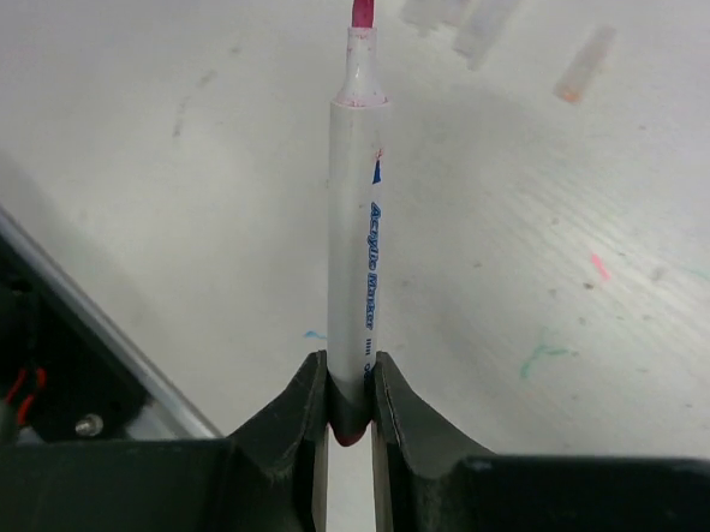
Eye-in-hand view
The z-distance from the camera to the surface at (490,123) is 22.8 cm.
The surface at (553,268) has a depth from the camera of 21.9 cm.
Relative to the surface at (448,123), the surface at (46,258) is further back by 5.9 cm.
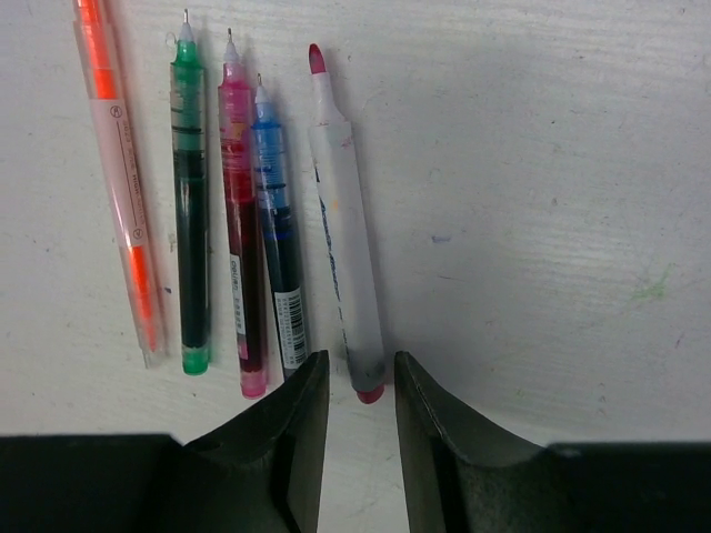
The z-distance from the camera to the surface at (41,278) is 17.8 cm.
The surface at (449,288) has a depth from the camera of 13.8 cm.
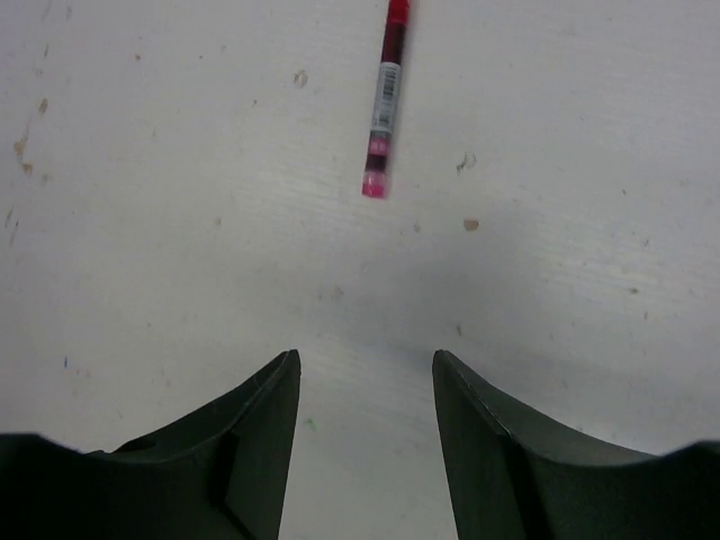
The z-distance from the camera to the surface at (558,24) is 18.1 cm.
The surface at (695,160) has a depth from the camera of 17.2 cm.
